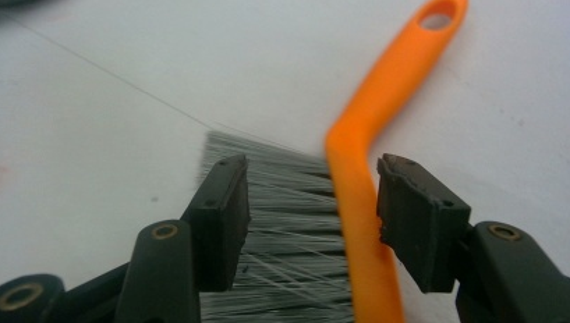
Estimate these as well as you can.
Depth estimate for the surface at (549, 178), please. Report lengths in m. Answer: ~0.125 m.
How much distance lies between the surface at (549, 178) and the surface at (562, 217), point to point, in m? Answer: ~0.016 m.
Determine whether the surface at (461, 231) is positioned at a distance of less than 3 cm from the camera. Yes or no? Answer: No.
